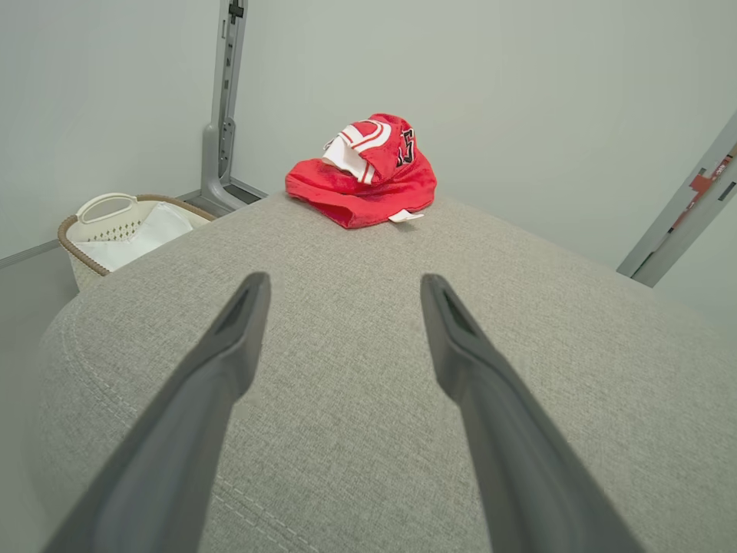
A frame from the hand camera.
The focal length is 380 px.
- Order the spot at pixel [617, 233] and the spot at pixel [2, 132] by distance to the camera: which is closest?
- the spot at pixel [2, 132]
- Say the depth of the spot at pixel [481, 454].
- 7.0cm
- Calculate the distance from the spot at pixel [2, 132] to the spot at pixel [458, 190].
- 81.0cm
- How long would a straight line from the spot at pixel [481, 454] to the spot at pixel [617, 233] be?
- 83.8cm
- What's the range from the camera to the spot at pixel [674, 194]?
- 69.6cm
